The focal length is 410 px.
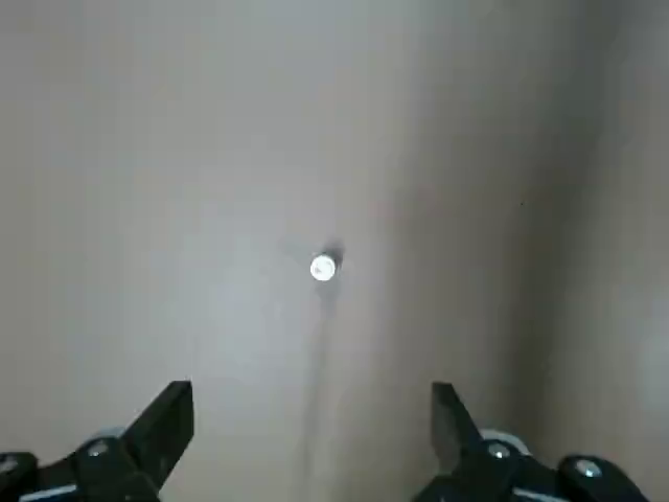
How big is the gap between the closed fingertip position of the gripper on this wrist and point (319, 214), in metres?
0.450

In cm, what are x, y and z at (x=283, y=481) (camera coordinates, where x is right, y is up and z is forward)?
(-8.4, -36.0, 64.6)

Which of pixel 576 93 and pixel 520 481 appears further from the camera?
pixel 576 93

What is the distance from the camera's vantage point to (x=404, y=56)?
1.847ft

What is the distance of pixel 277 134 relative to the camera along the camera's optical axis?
0.577 metres

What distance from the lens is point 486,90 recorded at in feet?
1.863

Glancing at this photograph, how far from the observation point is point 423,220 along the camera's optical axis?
0.591m

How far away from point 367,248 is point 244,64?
31.3 centimetres

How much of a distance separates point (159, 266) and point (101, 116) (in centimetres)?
22.7

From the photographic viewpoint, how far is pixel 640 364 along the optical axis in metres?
0.616

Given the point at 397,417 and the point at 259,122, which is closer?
the point at 259,122

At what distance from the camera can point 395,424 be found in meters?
0.631

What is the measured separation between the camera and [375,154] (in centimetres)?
58.0

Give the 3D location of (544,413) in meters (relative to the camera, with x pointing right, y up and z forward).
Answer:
(0.324, -0.245, 0.627)

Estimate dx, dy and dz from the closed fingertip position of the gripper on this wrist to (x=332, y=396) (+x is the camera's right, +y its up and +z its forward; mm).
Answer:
(3, -166, 470)

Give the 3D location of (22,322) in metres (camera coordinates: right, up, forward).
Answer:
(-0.478, -0.100, 0.612)

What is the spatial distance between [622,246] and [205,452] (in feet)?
2.333

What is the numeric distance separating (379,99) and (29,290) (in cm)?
59.1

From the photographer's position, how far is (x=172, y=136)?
0.577 meters

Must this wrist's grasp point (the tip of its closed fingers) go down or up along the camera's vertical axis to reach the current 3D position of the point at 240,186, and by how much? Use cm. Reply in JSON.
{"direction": "up", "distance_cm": 15.2}

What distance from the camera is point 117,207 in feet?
1.936

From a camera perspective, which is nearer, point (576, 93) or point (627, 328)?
point (576, 93)

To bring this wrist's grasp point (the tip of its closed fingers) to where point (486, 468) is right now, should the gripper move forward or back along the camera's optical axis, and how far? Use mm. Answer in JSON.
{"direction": "back", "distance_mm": 66}

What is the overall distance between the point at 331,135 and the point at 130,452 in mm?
521

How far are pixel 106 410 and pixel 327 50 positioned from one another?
63.7 cm
